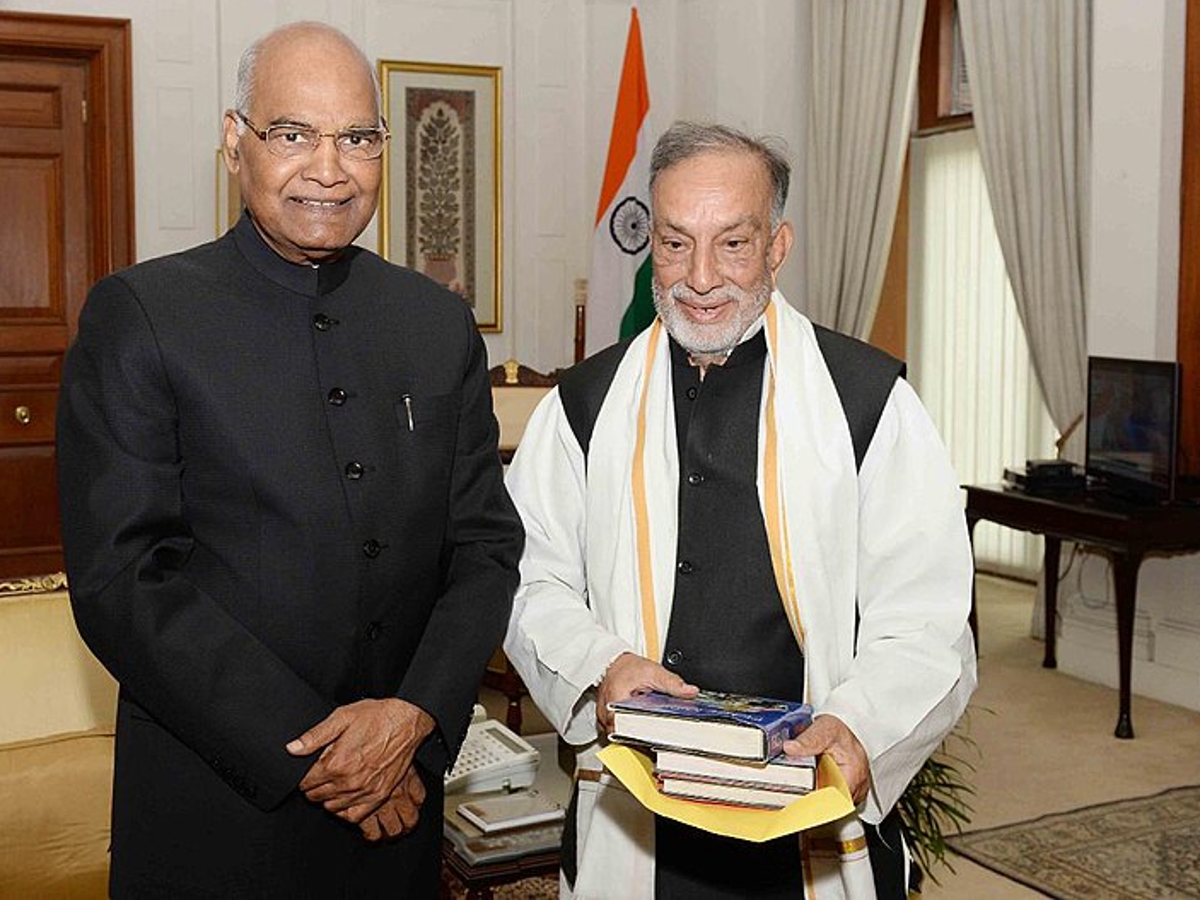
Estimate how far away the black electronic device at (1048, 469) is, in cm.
557.4
